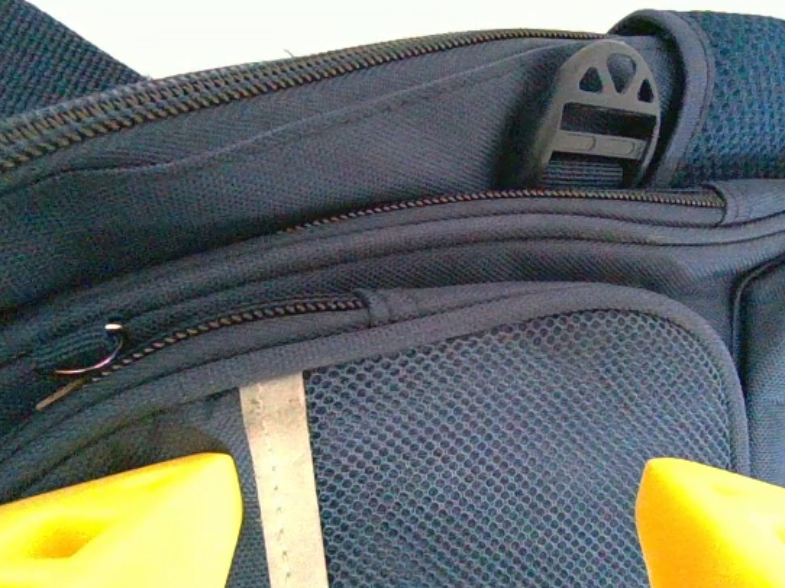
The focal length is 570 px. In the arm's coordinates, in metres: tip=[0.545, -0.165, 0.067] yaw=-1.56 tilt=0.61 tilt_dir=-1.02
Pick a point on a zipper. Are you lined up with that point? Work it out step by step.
Zipper: pixel (102, 107)
Spot straight below the gripper: (434, 484)
Offset right in the image ~ -0.043 m
Offset up in the image ~ 0.061 m
Image right, in the arm's axes = (cos(yaw), sin(yaw)) = (cos(-1.56), sin(-1.56)) = (0.011, -1.000)
Image up, in the arm's axes = (-sin(yaw), cos(yaw)) = (1.000, 0.011)
Move = offset right * image right + offset up * image up = -0.043 * (0.011, -1.000) + 0.061 * (1.000, 0.011) = (0.061, 0.044) m
Goal = tip + move = (0.545, -0.165) + (0.061, 0.044) = (0.606, -0.121) m
Distance to move = sqrt(0.061**2 + 0.044**2) = 0.075 m
Lined up (within 0.02 m)? 0.075 >= 0.02, so no
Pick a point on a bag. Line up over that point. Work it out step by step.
Bag: pixel (529, 264)
Spot straight below the gripper: (434, 484)
Offset right in the image ~ 0.025 m
Offset up in the image ~ 0.036 m
Image right, in the arm's axes = (cos(yaw), sin(yaw)) = (cos(-1.56), sin(-1.56)) = (0.011, -1.000)
Image up, in the arm's axes = (-sin(yaw), cos(yaw)) = (1.000, 0.011)
Move = offset right * image right + offset up * image up = 0.025 * (0.011, -1.000) + 0.036 * (1.000, 0.011) = (0.036, -0.025) m
Goal = tip + move = (0.545, -0.165) + (0.036, -0.025) = (0.581, -0.190) m
Distance to move = sqrt(0.036**2 + (-0.025)**2) = 0.044 m
Already lined up (within 0.02 m)? 0.044 >= 0.02, so no
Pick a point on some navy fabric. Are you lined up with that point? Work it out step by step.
Navy fabric: pixel (31, 64)
Spot straight below the gripper: (434, 484)
Offset right in the image ~ -0.053 m
Offset up in the image ~ 0.071 m
Image right, in the arm's axes = (cos(yaw), sin(yaw)) = (cos(-1.56), sin(-1.56)) = (0.011, -1.000)
Image up, in the arm's axes = (-sin(yaw), cos(yaw)) = (1.000, 0.011)
Move = offset right * image right + offset up * image up = -0.053 * (0.011, -1.000) + 0.071 * (1.000, 0.011) = (0.070, 0.054) m
Goal = tip + move = (0.545, -0.165) + (0.070, 0.054) = (0.615, -0.111) m
Distance to move = sqrt(0.070**2 + 0.054**2) = 0.088 m
Lined up (within 0.02 m)? 0.088 >= 0.02, so no
